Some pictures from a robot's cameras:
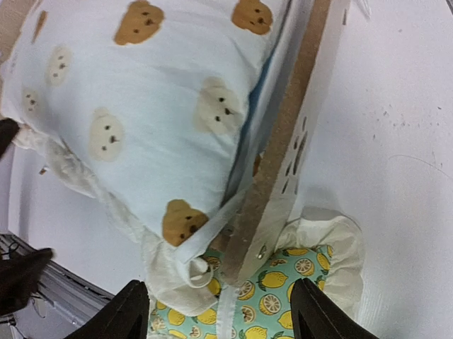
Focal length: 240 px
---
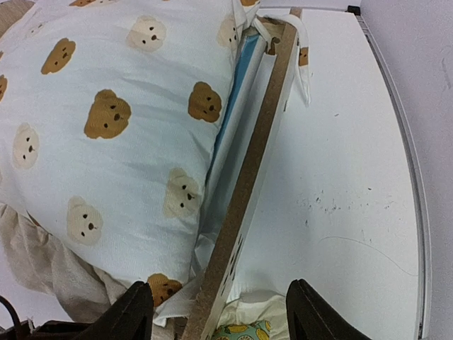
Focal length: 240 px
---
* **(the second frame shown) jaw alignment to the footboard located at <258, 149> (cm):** 3 to the right, 3 up
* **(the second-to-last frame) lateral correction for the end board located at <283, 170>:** right
